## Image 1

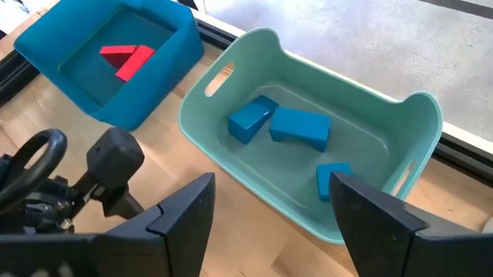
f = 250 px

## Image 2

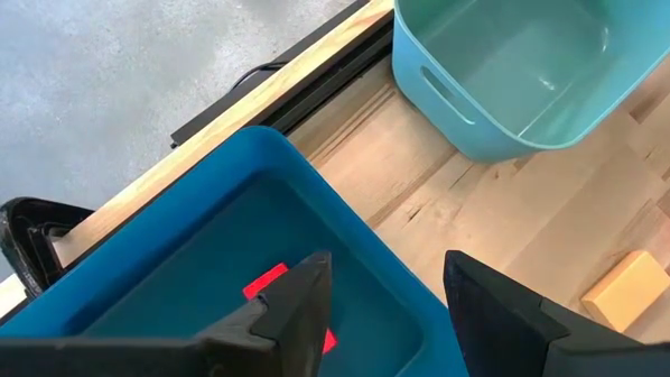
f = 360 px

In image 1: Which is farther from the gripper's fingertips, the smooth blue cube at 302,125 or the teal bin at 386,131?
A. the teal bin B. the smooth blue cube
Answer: A. the teal bin
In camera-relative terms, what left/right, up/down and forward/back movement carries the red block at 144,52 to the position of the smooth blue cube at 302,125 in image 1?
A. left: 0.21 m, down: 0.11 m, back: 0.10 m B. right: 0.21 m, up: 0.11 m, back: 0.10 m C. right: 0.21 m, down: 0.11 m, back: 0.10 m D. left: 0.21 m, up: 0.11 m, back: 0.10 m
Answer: C. right: 0.21 m, down: 0.11 m, back: 0.10 m
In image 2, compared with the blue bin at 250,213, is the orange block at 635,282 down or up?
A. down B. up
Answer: A. down
